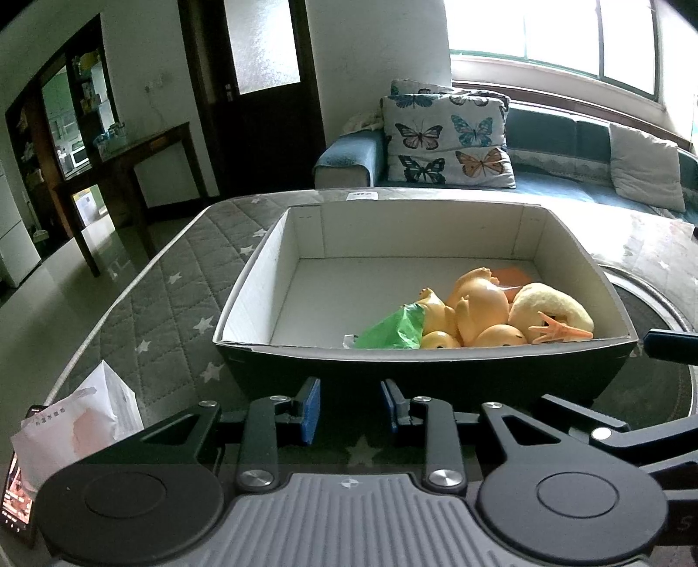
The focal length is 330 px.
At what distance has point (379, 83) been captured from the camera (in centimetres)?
156.4

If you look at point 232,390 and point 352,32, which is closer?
point 232,390

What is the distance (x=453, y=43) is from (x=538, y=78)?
702 millimetres

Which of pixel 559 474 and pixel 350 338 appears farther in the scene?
pixel 350 338

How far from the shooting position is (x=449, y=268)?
33.7 centimetres

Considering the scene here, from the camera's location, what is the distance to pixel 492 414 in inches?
3.31

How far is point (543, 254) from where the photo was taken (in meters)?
0.307

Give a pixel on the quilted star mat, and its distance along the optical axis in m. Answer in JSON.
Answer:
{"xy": [175, 305], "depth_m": 0.350}

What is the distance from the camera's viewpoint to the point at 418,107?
133.3cm

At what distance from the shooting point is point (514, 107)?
4.527 ft

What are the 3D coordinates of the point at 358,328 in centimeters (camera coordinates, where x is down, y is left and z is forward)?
(1.9, -0.6, 28.5)

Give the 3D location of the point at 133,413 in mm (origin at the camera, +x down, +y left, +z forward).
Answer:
(90, 184, 218)

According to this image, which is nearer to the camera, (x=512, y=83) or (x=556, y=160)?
(x=556, y=160)

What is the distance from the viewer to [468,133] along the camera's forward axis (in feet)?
4.352

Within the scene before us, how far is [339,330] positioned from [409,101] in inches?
58.89

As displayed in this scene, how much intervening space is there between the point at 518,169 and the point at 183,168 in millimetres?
2317

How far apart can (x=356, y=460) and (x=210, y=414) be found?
14.0 centimetres

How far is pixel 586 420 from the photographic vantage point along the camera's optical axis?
0.246ft
